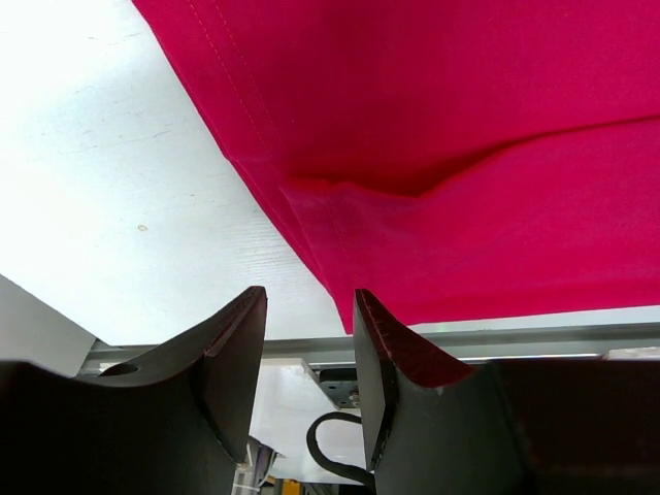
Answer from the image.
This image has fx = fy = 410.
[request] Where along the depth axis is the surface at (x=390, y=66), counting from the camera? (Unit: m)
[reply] Relative to the camera, the surface at (x=390, y=66) sits at a depth of 0.122 m.
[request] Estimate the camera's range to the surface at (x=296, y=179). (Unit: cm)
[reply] From the lens, the surface at (x=296, y=179) is about 15.9 cm away.
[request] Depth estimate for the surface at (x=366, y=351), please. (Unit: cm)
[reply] The estimated depth of the surface at (x=366, y=351) from the camera is 9.6 cm.
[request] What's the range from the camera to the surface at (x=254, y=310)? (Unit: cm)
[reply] The camera is separated from the surface at (x=254, y=310) by 12.4 cm.
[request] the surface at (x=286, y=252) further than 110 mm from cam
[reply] Yes.
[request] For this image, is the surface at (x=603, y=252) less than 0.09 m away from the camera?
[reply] No.
